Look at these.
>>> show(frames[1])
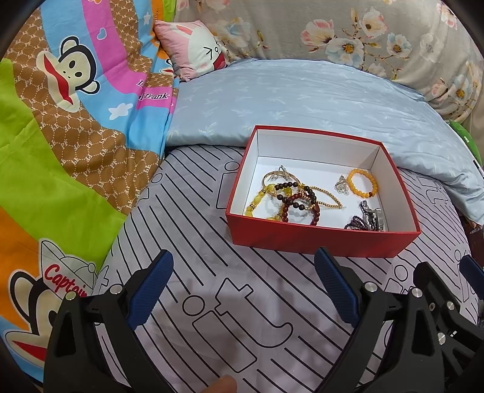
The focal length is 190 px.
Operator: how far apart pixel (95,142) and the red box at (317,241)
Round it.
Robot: I'd say 41 centimetres.
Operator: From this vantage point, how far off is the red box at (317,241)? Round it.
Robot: Around 18 centimetres.
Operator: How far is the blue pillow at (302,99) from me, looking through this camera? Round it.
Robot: Somewhere near 43 centimetres.
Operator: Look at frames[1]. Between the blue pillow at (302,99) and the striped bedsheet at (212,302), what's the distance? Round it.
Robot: About 49 centimetres apart.
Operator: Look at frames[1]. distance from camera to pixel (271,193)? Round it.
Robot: That's 27 centimetres.
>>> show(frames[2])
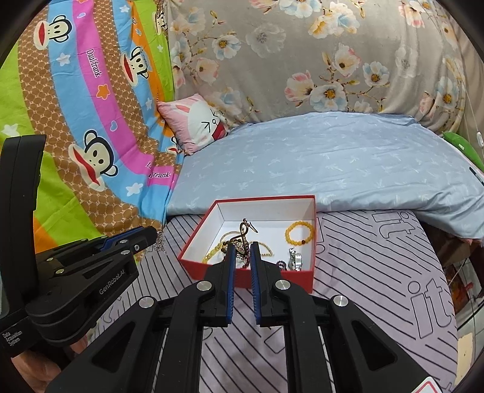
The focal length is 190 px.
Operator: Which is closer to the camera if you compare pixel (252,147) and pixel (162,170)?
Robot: Pixel (162,170) is closer to the camera.
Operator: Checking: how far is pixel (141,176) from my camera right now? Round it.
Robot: The camera is 60 centimetres from pixel (141,176).
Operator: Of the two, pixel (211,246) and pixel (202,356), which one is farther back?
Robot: That's pixel (211,246).
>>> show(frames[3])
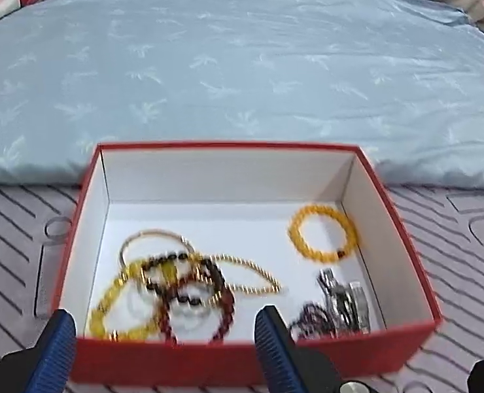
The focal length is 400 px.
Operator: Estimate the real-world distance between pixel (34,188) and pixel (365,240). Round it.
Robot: Roughly 31 centimetres in a straight line.
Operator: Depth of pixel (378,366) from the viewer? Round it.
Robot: It's roughly 24 centimetres from the lens.
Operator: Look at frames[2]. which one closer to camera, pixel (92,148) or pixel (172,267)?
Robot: It looks like pixel (172,267) is nearer.
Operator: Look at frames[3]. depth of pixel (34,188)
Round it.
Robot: About 35 centimetres from the camera.
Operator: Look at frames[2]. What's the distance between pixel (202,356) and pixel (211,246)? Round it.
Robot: Approximately 24 centimetres.
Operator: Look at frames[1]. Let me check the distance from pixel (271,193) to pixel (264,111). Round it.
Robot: Estimated: 22 centimetres.
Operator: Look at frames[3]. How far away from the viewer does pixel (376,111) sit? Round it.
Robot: Estimated at 48 centimetres.
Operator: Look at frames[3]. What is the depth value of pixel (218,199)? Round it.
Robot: Its depth is about 36 centimetres.
